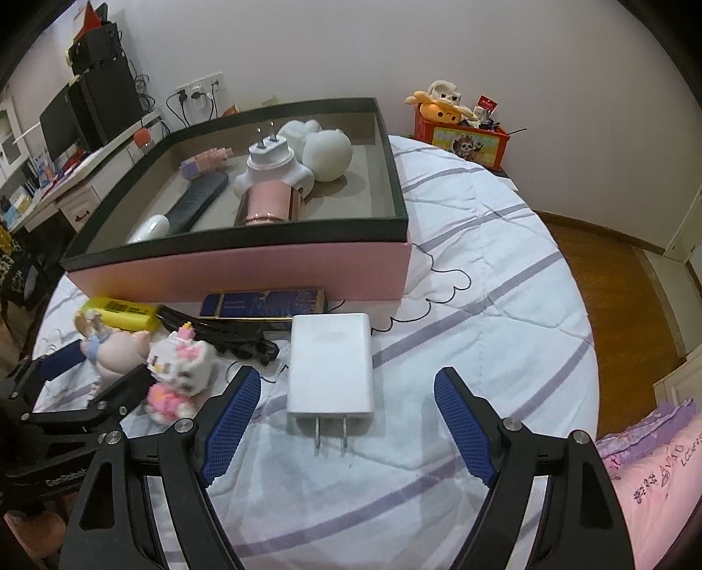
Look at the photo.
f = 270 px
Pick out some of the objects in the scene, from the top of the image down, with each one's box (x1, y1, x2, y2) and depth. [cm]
- red toy box: [414, 107, 510, 171]; 76.3 cm
- white power adapter: [233, 122, 315, 198]; 17.5 cm
- white round ball: [302, 129, 353, 182]; 20.0 cm
- rose gold cylinder: [244, 180, 302, 225]; 15.2 cm
- pink box: [68, 242, 412, 303]; 14.2 cm
- black hair clip: [157, 306, 279, 365]; 13.7 cm
- white power adapter: [287, 314, 374, 448]; 11.8 cm
- white cat figurine: [146, 323, 215, 425]; 12.0 cm

